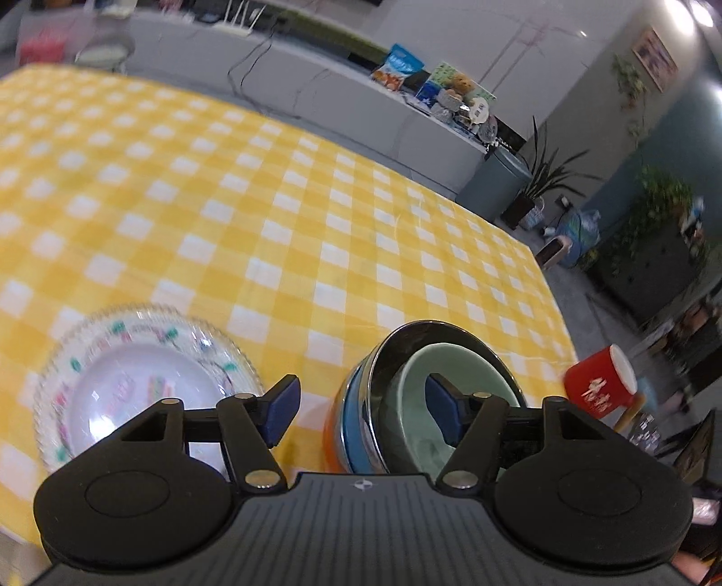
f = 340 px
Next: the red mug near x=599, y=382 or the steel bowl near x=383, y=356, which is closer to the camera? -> the steel bowl
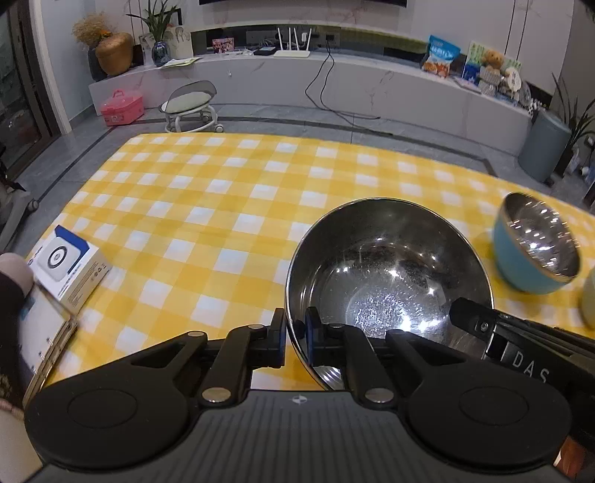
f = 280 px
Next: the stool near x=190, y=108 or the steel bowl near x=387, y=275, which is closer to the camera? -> the steel bowl
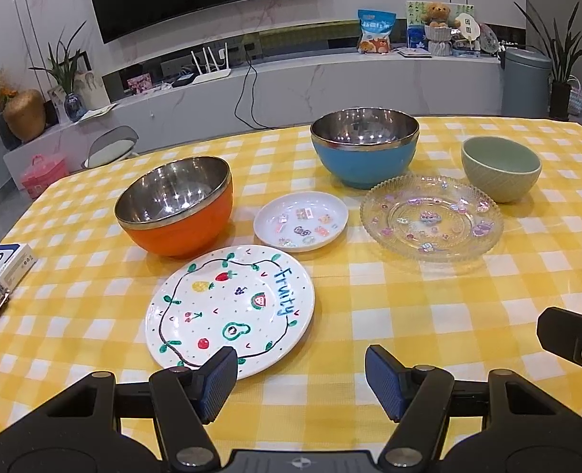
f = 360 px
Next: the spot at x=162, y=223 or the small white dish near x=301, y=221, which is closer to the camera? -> the spot at x=162, y=223
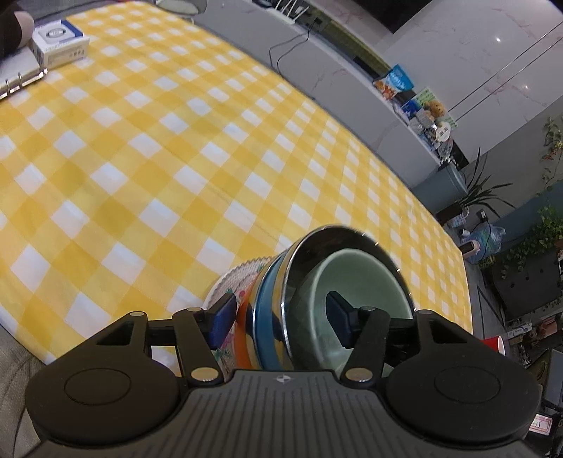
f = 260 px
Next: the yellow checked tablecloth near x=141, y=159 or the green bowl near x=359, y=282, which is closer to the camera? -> the green bowl
